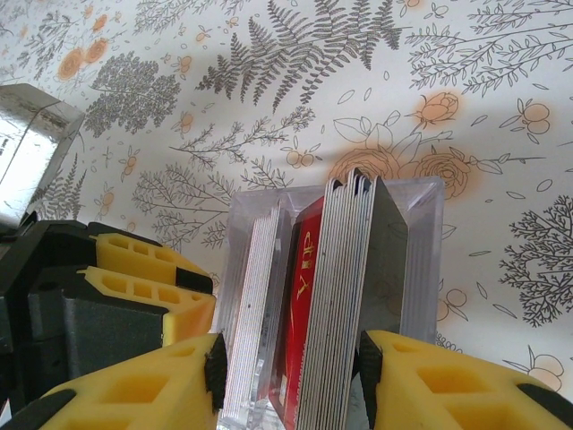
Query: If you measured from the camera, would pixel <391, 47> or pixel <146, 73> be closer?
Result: Pixel <391, 47>
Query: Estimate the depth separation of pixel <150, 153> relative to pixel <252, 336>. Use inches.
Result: ~5.4 inches
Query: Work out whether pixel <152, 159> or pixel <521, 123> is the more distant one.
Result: Pixel <152, 159>
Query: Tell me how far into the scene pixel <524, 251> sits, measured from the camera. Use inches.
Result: ~6.1 inches
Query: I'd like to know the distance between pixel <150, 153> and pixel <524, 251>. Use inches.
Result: ~10.3 inches
